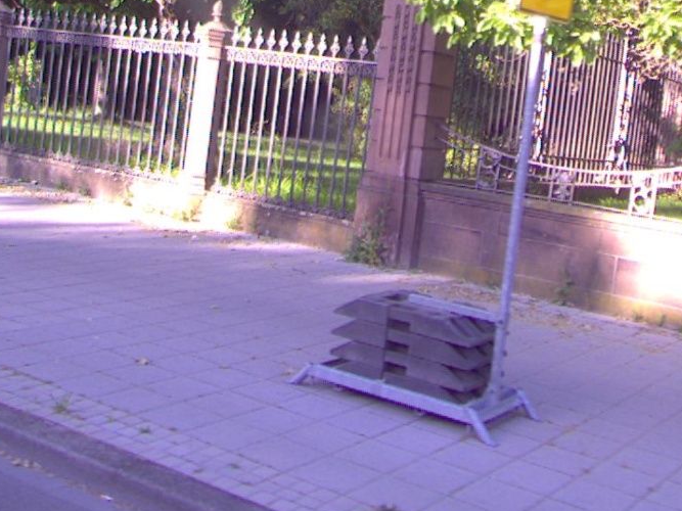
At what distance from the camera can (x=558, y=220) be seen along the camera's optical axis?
8263 mm

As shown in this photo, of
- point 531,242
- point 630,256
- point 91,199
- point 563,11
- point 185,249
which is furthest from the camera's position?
point 91,199

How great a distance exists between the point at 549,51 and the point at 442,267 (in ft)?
8.33

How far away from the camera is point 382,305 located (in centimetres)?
766

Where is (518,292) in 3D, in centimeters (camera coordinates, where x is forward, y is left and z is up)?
(852, -152, -30)

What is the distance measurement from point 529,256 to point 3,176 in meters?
7.13

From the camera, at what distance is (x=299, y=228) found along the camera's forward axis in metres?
9.95

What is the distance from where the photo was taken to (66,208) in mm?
10949

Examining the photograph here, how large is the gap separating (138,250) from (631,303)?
4233mm

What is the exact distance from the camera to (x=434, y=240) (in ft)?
29.6

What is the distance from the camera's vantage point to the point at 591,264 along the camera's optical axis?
26.6 feet

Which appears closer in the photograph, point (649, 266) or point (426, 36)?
point (649, 266)

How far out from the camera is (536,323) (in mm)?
7431

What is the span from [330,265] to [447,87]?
1.88 meters

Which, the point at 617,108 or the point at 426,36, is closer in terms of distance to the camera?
the point at 426,36

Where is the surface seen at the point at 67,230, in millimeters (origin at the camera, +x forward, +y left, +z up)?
(9871, 2534, 250)

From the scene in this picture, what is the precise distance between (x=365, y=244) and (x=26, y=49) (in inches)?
222

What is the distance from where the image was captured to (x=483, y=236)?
344 inches

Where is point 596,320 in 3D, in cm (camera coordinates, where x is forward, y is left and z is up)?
(791, -203, -49)

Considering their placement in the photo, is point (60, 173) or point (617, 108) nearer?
point (60, 173)

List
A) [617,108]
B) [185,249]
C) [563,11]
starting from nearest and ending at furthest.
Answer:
[563,11]
[185,249]
[617,108]

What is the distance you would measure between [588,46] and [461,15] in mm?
1006

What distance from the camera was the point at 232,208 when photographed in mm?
10480
